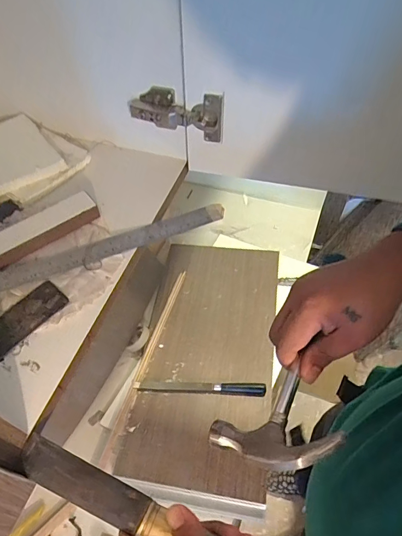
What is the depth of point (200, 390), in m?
0.95
